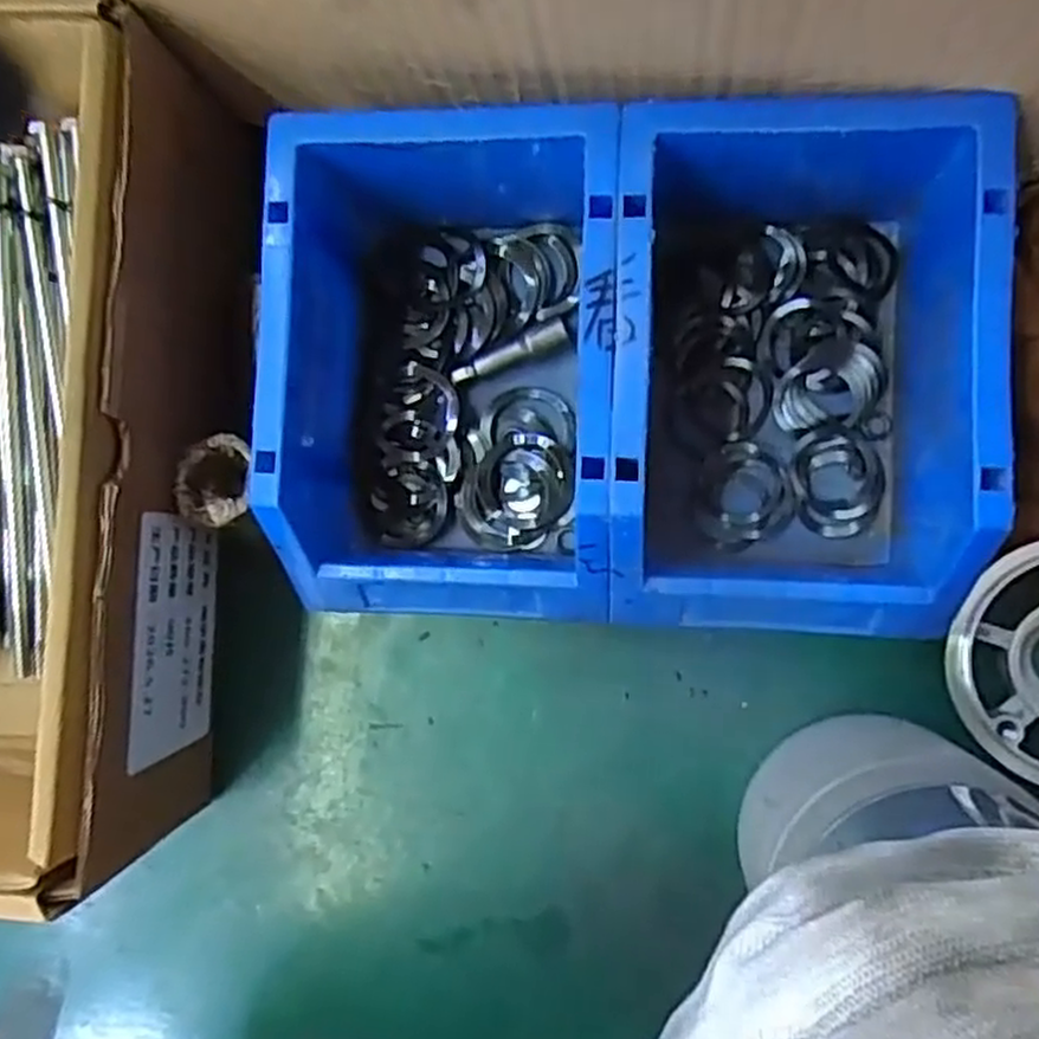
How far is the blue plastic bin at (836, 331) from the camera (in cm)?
27.8
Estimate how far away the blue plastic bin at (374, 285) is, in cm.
28.8
